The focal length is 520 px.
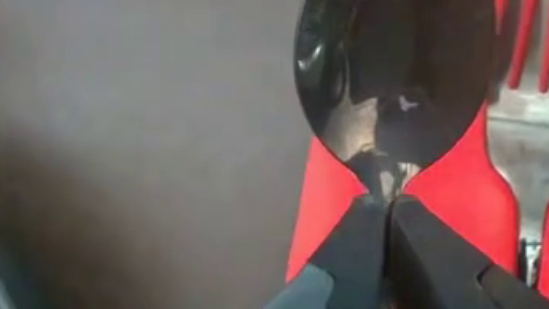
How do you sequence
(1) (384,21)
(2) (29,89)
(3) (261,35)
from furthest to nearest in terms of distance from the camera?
(2) (29,89) → (3) (261,35) → (1) (384,21)

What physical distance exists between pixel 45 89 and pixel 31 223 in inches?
1.60

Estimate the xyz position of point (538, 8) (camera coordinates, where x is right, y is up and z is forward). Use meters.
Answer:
(0.064, 0.036, 0.118)

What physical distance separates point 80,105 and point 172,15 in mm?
39

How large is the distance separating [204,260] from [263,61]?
2.27 inches

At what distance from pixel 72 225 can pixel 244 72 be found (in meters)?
0.068

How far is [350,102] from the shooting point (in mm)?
105

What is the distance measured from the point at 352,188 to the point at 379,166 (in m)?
0.028

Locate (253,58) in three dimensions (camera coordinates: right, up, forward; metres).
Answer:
(-0.005, 0.027, 0.147)

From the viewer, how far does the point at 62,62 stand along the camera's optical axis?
0.166 metres

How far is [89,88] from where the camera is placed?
0.531 ft

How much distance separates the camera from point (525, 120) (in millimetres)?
117

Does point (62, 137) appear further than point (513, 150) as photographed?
Yes

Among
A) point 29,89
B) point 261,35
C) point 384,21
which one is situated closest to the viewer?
point 384,21

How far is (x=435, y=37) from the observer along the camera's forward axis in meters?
0.103

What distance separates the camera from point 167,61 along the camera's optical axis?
155mm

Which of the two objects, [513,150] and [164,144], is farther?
[164,144]

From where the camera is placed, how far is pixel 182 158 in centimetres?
15.1

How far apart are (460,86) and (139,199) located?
0.096 metres

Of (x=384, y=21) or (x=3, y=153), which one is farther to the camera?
(x=3, y=153)

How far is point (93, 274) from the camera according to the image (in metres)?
0.155

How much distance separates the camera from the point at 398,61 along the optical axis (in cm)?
10.3

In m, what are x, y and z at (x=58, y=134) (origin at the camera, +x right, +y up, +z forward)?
(-0.064, 0.006, 0.163)
